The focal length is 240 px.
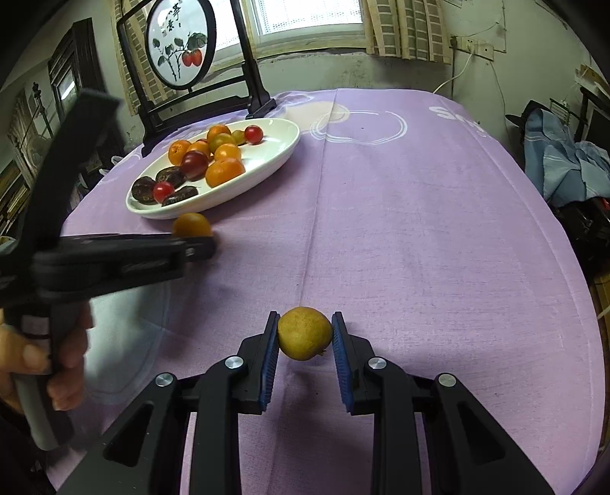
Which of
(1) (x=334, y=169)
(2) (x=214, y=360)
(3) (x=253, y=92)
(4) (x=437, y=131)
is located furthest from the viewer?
(3) (x=253, y=92)

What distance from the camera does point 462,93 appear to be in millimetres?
671

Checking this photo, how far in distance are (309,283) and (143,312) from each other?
14.6 cm

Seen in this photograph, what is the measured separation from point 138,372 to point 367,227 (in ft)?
0.699

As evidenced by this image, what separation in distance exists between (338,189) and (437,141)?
7.00 inches

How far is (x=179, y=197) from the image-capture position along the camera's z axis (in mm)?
207

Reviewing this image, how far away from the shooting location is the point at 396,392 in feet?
0.201

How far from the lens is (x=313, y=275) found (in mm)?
162

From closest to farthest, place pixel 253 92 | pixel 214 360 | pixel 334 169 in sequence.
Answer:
pixel 214 360
pixel 334 169
pixel 253 92

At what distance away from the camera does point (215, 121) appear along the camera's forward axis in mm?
478

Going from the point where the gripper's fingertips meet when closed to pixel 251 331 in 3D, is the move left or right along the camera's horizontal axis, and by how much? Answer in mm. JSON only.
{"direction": "left", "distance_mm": 37}

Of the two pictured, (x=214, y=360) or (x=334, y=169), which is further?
(x=334, y=169)

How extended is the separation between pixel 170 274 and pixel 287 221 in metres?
0.120

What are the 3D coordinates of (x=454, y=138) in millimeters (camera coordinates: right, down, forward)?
(212, -174, 255)

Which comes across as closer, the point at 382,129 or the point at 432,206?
the point at 432,206

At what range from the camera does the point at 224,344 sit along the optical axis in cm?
13.9

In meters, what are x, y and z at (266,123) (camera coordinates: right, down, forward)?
(-0.065, -0.217, 0.329)

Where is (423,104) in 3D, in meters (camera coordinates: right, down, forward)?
(0.232, -0.308, 0.348)

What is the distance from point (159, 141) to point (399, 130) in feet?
2.048

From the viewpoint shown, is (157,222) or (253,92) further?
(253,92)

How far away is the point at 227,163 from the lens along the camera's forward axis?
216 mm

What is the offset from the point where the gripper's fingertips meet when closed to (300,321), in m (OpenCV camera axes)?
(-0.004, -0.008, -0.024)

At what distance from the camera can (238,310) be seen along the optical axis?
6.09 inches

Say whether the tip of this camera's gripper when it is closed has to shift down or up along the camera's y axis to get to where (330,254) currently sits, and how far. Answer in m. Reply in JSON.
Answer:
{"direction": "up", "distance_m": 0.040}

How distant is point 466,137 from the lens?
0.258 m

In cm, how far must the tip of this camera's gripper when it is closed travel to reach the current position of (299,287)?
3.5

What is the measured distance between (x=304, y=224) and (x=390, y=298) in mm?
96
